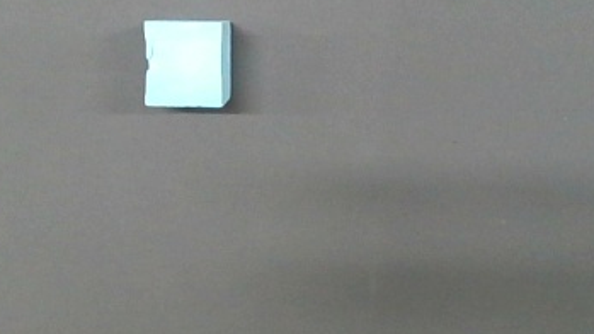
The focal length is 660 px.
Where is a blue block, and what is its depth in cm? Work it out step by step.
Position in the image: (189, 53)
Opposite edges: (188, 21), (188, 106)
Size in the image = 106 − 21 = 85 px
True size ≈ 6.2 cm
Depth = focal length × true size / size in the image = 660 × 6.2 / 85 = 48.1 cm
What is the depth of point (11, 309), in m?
0.600
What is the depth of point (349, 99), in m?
0.545
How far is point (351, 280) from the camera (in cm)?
58.6
